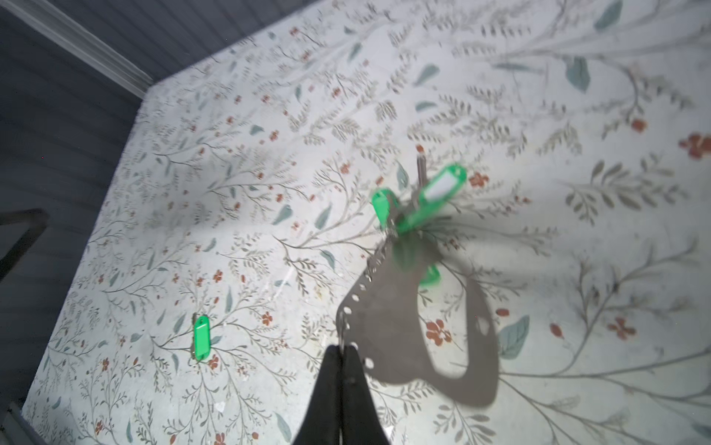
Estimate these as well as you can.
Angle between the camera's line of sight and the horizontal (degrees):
60
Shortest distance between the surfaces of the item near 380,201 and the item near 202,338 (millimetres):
246
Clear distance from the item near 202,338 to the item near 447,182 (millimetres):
259
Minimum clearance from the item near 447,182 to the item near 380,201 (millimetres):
13
